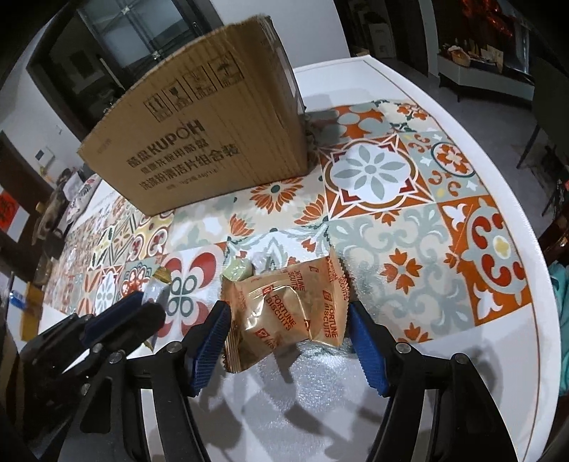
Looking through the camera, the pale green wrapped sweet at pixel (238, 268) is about 6.5 inches away.
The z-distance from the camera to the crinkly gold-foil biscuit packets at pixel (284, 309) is 4.2 inches.
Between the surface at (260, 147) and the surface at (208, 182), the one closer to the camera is the surface at (260, 147).
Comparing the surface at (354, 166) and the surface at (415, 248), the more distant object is the surface at (354, 166).
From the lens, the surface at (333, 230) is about 6.4 inches away.
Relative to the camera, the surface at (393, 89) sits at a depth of 9.7 inches.
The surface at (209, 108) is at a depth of 5.2 inches.
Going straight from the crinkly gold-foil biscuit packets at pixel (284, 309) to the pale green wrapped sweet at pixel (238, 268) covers 2.7 inches.
